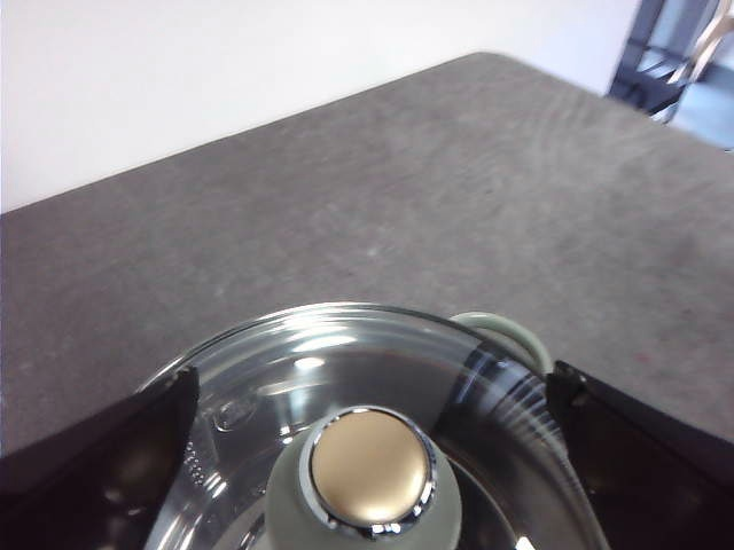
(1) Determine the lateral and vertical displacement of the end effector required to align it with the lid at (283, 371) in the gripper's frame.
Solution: Left by 50 mm / down by 76 mm
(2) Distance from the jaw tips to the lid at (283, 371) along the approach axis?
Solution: Approx. 131 mm
